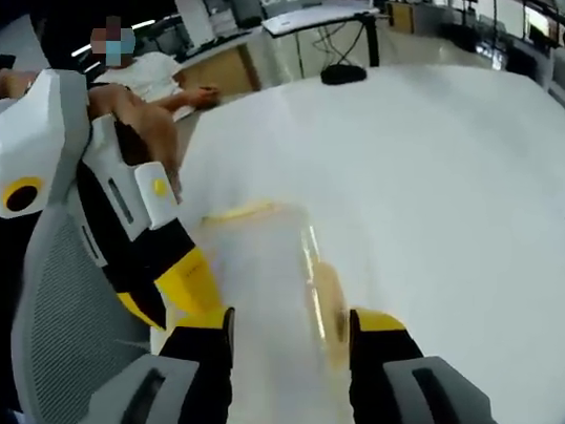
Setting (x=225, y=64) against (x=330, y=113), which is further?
(x=225, y=64)

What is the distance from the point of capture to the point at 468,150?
220mm

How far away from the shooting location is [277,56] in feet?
5.86

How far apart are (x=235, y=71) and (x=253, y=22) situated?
3.33m

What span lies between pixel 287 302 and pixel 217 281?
0.08 m

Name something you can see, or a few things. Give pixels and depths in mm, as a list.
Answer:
- container (268,314): 188 mm

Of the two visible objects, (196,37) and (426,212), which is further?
(196,37)

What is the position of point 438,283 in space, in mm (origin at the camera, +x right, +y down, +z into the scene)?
(138, 64, 155)

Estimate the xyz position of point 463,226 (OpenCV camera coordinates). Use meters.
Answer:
(0.186, 0.014, 0.173)

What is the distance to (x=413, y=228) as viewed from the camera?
19.2 centimetres

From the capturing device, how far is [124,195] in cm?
8.5

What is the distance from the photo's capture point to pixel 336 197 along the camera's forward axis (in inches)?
9.39

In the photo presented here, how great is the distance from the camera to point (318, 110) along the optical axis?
0.35m

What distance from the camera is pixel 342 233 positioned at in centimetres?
21.2

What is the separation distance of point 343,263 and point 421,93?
0.36 metres

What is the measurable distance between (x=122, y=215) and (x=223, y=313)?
6.9cm

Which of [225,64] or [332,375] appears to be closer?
[332,375]

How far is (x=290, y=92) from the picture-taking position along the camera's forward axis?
425 millimetres
